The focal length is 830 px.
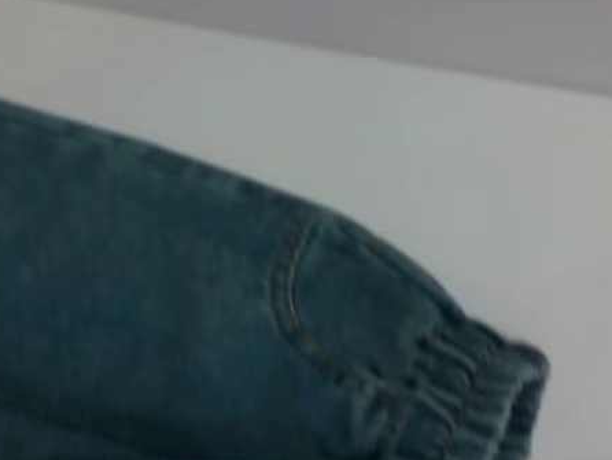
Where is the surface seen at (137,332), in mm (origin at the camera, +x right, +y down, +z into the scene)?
(-76, 47, 376)

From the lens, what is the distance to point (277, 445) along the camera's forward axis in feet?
1.127

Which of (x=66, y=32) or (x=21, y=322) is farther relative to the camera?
(x=66, y=32)

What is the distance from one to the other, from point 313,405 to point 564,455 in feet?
0.346

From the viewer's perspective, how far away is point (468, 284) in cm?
39.9

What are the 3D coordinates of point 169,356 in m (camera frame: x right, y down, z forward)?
(-0.060, 0.056, 0.369)

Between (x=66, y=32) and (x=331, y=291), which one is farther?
(x=66, y=32)

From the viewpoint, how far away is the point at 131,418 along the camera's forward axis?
0.353 meters

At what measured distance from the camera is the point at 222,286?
388mm

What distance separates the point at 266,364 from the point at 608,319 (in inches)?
6.27

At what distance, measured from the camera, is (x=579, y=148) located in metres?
0.451

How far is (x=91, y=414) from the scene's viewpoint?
35.4 cm

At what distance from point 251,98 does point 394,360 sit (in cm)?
19.0

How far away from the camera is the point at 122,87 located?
47.9 cm

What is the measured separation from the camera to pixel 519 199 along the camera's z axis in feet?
1.410

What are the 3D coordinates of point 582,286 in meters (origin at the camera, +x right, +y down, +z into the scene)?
(0.131, 0.027, 0.399)

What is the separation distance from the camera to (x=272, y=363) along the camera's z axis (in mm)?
365

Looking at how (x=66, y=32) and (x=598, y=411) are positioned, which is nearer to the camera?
(x=598, y=411)

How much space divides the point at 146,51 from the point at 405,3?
157 millimetres

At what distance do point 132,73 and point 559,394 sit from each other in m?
0.294
